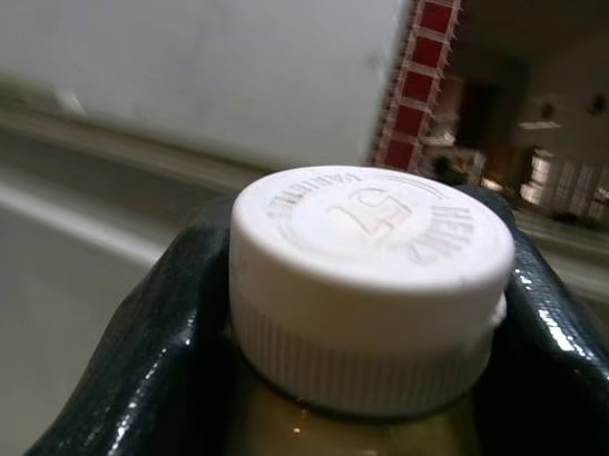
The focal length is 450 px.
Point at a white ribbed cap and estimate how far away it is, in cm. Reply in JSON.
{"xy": [372, 246], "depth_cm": 6.0}
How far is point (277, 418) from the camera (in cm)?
6.0
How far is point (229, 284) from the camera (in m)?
0.066
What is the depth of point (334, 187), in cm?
7.1
